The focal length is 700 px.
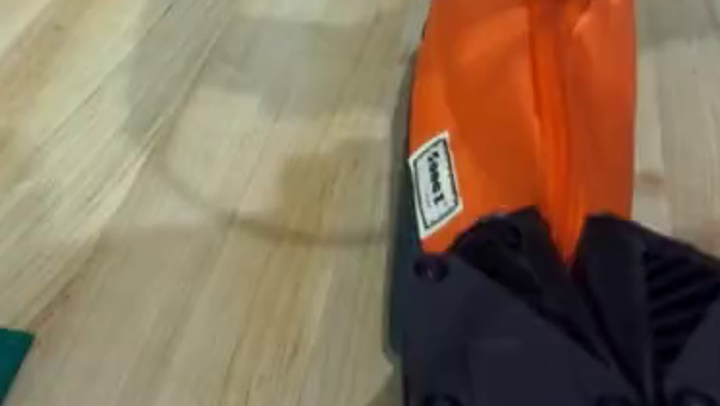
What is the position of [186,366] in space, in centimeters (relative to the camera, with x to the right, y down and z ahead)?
(-5.9, 5.6, 24.6)

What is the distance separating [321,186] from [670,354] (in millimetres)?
202

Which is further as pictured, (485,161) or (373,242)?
(373,242)

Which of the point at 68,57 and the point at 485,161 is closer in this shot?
the point at 485,161

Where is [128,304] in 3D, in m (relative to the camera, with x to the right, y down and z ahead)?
(-0.083, 0.036, 0.259)

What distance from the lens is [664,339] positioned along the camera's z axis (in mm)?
118

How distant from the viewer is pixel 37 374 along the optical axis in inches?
9.44

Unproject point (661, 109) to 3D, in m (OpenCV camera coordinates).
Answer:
(0.155, -0.048, 0.353)

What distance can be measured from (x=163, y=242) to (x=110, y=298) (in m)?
0.029

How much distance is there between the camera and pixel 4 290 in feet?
0.849

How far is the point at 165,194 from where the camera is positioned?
11.51 inches

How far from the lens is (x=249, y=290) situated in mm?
267

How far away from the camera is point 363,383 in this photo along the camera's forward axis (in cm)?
24.6

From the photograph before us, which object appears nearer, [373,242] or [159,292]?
[159,292]

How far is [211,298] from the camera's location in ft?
0.863

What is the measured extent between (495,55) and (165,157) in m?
0.153

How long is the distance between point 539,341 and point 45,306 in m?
0.199

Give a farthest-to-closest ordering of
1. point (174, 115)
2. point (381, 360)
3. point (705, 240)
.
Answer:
point (174, 115), point (705, 240), point (381, 360)

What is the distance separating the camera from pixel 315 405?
0.241 meters

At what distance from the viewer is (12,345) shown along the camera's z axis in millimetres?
244

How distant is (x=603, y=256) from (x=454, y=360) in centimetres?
5.1

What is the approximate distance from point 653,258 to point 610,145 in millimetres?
92

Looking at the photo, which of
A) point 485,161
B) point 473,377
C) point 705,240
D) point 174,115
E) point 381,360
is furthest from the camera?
point 174,115
